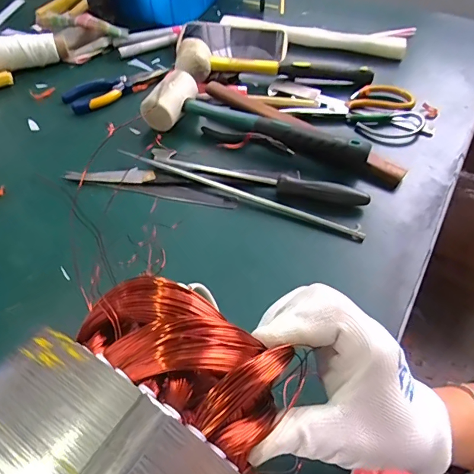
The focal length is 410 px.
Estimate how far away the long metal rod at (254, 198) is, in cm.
46.6
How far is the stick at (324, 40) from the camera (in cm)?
65.8
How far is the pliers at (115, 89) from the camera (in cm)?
58.5
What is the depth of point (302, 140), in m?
0.488
